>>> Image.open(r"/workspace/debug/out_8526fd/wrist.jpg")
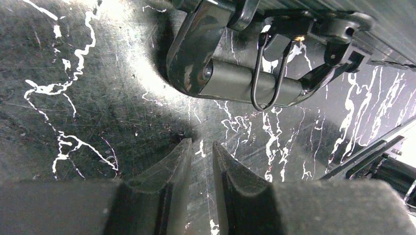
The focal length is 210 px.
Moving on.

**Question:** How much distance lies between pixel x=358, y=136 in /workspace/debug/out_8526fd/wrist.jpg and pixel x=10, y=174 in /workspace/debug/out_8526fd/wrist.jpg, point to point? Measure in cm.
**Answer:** 40.1

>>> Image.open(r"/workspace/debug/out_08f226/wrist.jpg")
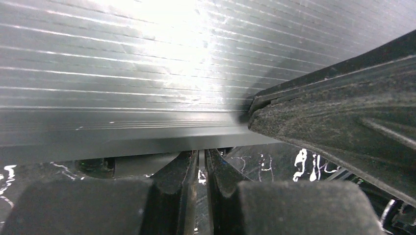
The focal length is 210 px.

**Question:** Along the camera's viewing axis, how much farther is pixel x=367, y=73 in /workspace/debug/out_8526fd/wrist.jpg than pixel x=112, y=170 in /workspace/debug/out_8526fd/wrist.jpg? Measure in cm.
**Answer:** 12.9

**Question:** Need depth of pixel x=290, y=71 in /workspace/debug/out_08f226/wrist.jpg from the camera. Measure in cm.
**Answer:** 9.6

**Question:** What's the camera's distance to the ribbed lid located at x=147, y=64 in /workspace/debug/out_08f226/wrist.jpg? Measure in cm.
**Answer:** 6.7

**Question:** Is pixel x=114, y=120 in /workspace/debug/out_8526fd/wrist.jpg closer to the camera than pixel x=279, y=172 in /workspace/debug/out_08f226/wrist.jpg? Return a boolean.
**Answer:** true

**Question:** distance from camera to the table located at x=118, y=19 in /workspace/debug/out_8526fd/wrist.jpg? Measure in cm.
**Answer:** 10.6

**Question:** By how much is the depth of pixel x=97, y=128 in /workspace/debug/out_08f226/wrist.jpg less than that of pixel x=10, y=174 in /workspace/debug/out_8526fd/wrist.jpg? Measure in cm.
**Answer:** 3.9

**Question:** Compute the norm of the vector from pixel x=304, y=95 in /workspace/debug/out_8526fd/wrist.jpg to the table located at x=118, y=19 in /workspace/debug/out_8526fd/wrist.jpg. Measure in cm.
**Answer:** 14.6

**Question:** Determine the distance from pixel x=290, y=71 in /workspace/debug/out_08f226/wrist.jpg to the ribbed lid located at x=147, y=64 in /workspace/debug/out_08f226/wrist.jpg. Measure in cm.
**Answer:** 6.4

